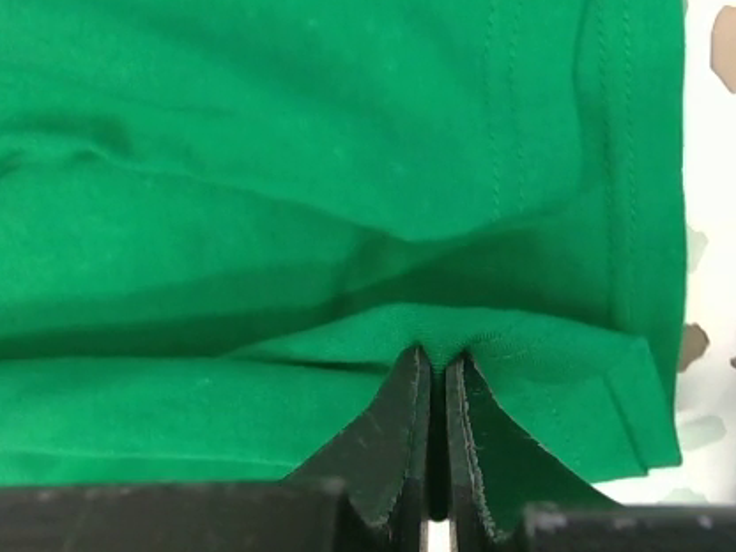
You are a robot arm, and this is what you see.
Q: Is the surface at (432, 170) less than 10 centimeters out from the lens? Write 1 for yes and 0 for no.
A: 0
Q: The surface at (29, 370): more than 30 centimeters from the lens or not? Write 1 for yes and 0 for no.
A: 0
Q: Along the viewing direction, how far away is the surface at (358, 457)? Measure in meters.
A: Roughly 0.088 meters.
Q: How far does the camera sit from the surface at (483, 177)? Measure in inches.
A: Roughly 6.3 inches.
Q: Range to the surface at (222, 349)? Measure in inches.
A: Roughly 7.6 inches.
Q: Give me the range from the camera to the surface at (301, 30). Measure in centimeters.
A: Roughly 15.8 centimeters.
